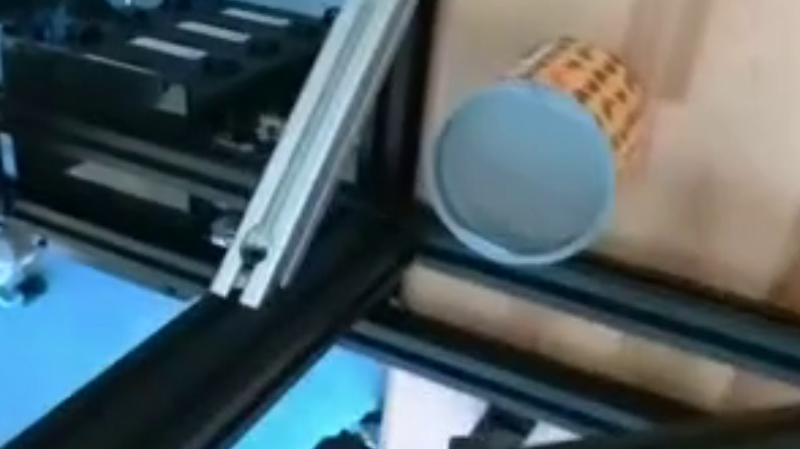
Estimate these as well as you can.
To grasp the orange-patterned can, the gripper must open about 3in.
